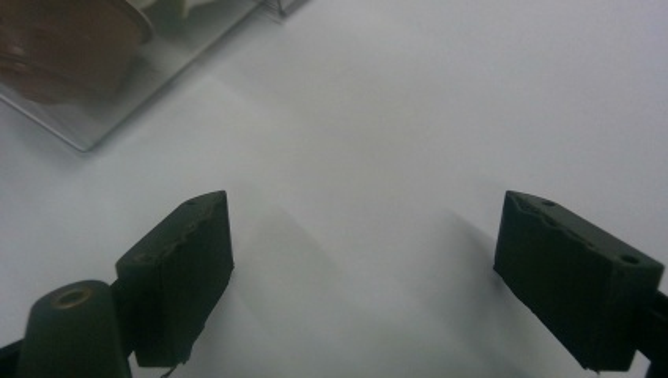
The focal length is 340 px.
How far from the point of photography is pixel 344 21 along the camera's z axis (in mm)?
152

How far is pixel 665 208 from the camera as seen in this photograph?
0.114 meters

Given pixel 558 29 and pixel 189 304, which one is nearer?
pixel 189 304

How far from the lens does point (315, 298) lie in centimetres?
10.1

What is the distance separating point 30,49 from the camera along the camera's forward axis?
0.093 meters

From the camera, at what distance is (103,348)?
46 mm

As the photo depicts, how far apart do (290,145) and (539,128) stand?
0.093 metres

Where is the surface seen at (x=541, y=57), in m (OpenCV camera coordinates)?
(0.087, -0.055, 0.142)

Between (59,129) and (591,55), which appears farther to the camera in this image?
(591,55)

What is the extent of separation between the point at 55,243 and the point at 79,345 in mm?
82

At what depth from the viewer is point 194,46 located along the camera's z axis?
5.53 inches

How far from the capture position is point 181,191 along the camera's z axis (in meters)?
0.116

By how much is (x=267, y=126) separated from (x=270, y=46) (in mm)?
42

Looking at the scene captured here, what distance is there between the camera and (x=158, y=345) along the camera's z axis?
0.204ft

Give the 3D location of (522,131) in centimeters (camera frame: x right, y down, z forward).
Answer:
(7.0, -2.1, 12.7)

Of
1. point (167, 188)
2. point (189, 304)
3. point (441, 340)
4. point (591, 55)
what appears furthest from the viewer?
point (591, 55)

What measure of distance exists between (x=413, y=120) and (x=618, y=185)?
0.073 m

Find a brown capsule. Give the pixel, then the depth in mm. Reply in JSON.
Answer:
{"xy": [62, 40], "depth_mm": 97}
